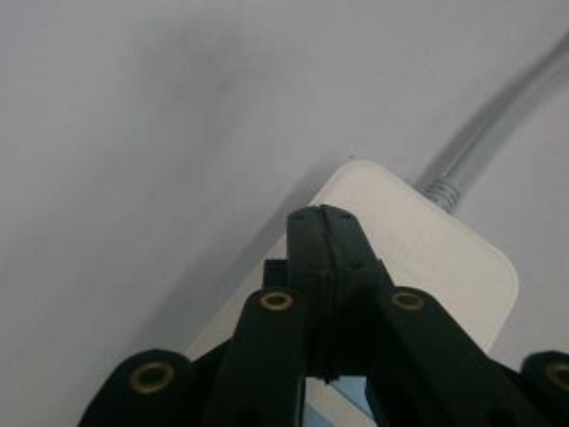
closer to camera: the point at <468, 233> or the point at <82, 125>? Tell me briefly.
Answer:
That's the point at <468, 233>.
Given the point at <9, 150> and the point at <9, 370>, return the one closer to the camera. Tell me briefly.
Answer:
The point at <9, 370>, I think.
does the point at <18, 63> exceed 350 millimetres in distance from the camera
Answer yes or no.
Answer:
No.
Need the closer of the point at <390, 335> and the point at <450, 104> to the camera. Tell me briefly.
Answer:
Looks like the point at <390, 335>.
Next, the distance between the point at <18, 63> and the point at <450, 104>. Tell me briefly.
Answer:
I get 197 millimetres.
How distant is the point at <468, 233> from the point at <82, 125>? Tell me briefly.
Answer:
Around 157 millimetres, point to point.
